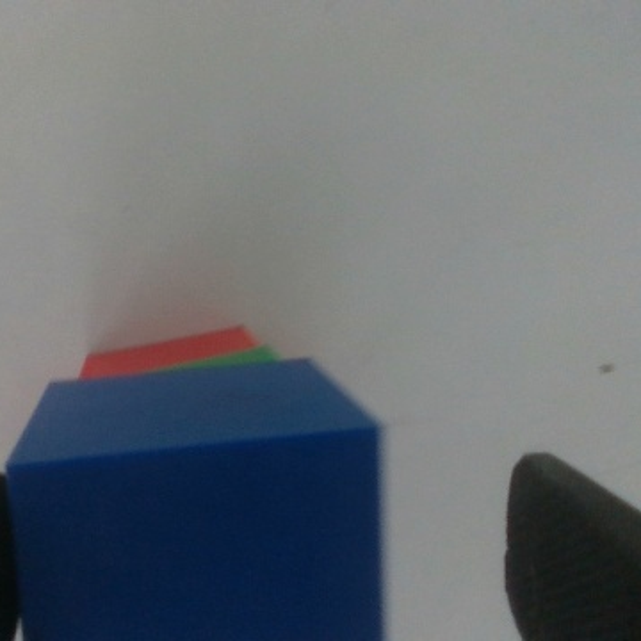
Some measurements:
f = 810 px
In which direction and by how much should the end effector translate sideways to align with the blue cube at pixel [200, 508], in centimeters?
1.1 centimeters left or so.
